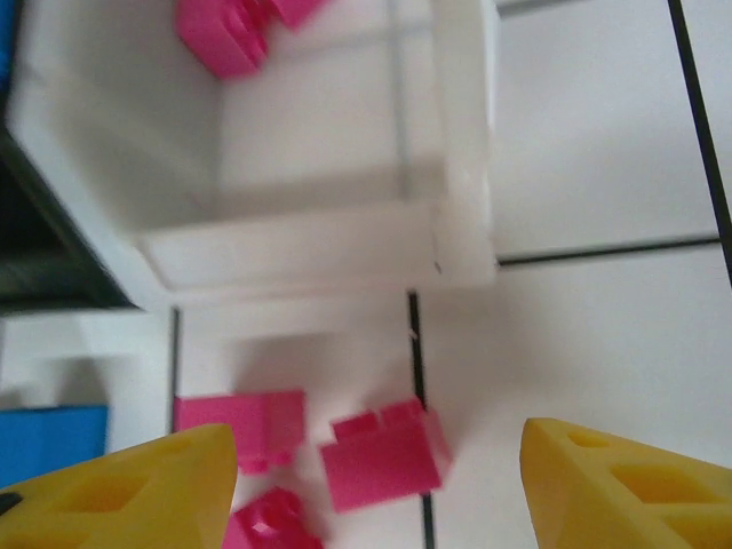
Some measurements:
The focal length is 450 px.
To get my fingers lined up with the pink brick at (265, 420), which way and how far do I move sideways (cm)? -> left by 3.3
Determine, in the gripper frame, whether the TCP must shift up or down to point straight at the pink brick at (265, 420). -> down
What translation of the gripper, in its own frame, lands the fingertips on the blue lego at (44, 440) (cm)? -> left by 11.6, down by 5.0 and forward by 4.8
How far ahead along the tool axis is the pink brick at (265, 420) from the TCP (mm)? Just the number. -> 36
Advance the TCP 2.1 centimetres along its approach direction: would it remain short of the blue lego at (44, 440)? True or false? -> true
